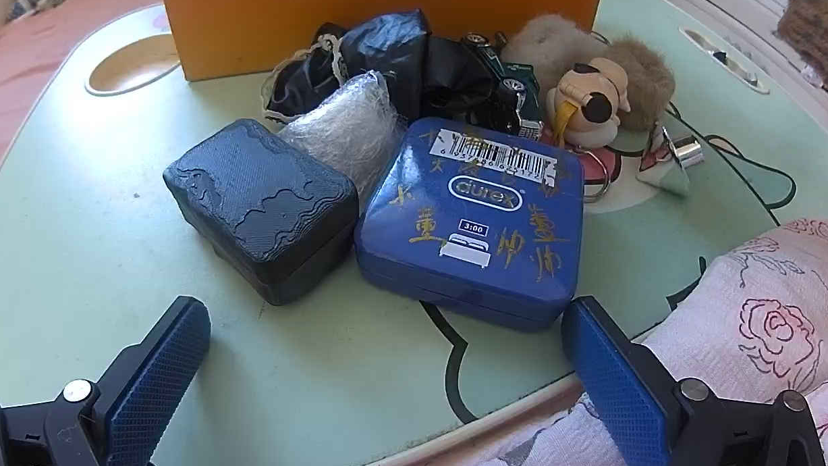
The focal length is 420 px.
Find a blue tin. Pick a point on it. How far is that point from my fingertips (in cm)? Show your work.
Where the fingertips would meet: pixel (377, 297), depth ~ 13.1 cm
Blue tin: pixel (478, 215), depth ~ 11.4 cm
Ahead = object depth - fingertip depth = 11.4 - 13.1 = -1.7 cm
Right of the fingertips ~ 2.8 cm
Down from the fingertips ~ -2.7 cm
Total distance = sqrt(ahead**2 + right**2 + down**2) = sqrt((-1.7)**2 + 2.8**2 + (-2.7)**2) = 4.2 cm
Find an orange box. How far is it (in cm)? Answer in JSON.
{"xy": [386, 3], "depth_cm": 19.0}
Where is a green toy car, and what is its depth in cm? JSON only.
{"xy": [512, 87], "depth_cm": 15.1}
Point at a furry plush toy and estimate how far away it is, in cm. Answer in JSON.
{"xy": [646, 73], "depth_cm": 16.4}
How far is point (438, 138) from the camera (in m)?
0.134
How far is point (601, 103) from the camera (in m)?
0.143
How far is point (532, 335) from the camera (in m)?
0.111
